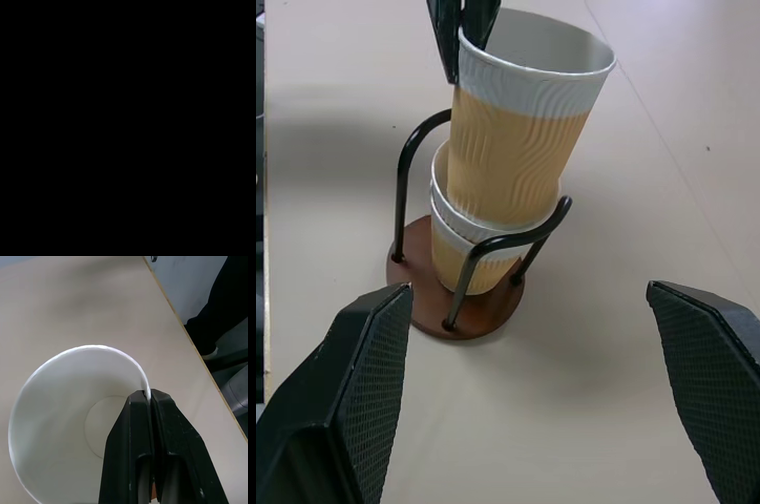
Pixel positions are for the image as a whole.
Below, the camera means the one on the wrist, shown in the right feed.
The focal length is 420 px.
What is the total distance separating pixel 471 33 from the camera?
16.3cm

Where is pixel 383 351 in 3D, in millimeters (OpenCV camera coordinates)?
(-24, 19, 78)

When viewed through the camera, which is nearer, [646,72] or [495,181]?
[495,181]

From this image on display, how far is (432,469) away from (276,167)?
0.846 ft

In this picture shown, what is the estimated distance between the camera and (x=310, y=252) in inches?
11.71

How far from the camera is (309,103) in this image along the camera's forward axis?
36.6 centimetres

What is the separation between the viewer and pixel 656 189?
16.48 inches

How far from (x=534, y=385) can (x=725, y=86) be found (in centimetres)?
47.5

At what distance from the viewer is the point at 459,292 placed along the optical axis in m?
0.24

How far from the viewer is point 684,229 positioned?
39.9 cm

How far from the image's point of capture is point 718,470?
0.248 feet

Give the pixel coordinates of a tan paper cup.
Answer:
(460, 262)

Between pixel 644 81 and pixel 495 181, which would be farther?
pixel 644 81

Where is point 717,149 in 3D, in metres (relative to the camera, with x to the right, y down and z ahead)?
(0.235, -0.115, 0.474)

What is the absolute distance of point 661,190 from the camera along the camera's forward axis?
1.376 ft

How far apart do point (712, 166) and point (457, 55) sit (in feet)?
1.25

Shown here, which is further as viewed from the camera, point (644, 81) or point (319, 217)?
point (644, 81)

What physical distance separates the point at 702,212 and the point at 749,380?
387 millimetres
